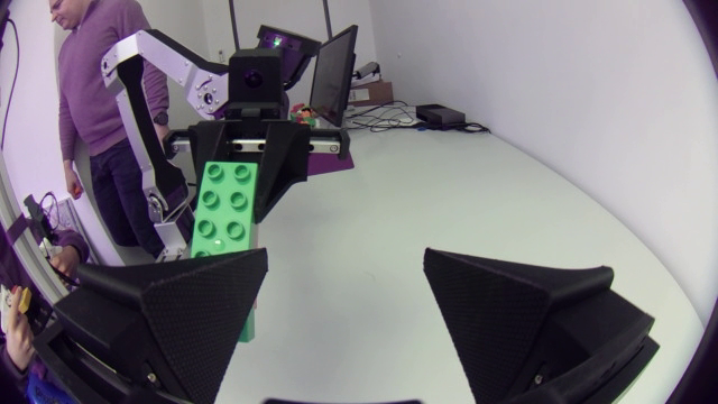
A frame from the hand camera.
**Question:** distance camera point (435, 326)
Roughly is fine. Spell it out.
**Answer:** Twenty-six centimetres

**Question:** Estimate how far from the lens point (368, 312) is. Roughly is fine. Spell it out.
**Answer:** Thirty centimetres

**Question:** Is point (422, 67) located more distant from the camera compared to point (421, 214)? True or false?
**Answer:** True

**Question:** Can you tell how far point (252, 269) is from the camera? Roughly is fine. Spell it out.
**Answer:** Ten centimetres

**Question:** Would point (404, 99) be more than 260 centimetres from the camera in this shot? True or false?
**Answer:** False

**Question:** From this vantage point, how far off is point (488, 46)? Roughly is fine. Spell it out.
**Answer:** Seventy-one centimetres

